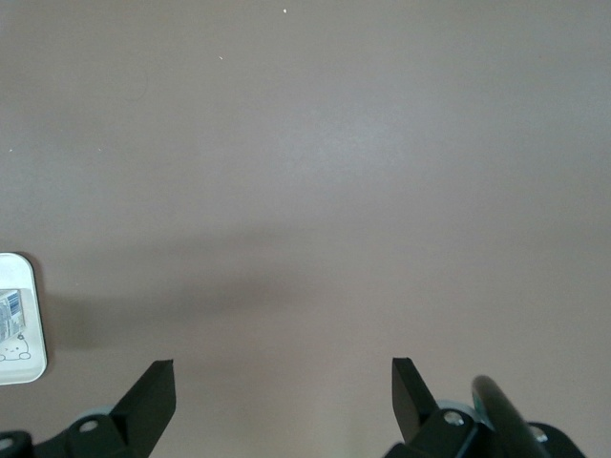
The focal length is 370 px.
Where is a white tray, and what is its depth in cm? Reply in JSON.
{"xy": [22, 366], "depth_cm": 61.1}
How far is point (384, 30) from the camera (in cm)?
58.0
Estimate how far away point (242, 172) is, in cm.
59.8
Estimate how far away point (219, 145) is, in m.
0.591
